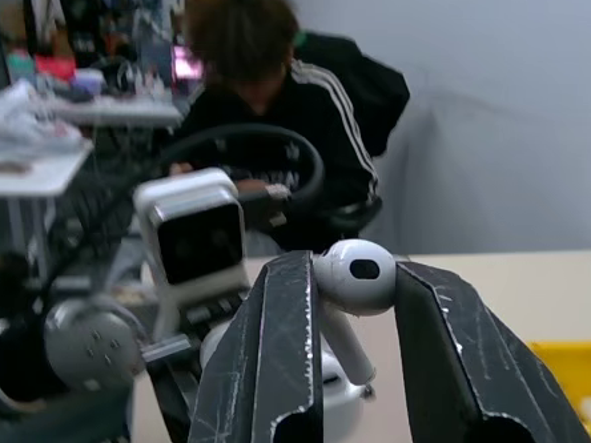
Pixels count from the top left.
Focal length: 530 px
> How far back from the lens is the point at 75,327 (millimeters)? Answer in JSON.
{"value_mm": 315}
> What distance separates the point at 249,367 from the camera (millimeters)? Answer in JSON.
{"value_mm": 64}
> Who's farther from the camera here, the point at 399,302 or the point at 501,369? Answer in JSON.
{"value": "point at 399,302"}
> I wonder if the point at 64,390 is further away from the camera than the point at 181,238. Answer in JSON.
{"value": true}
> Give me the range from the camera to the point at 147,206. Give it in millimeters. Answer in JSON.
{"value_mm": 234}
